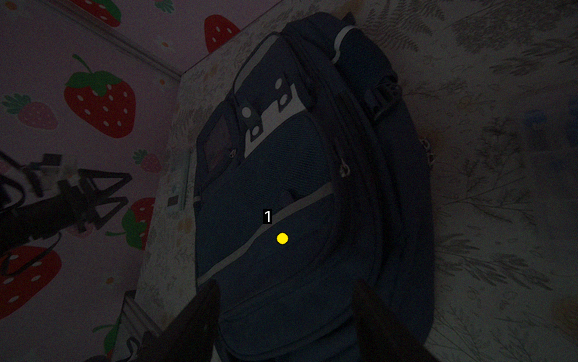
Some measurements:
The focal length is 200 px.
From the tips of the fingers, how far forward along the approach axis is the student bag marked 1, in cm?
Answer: 6.5 cm.
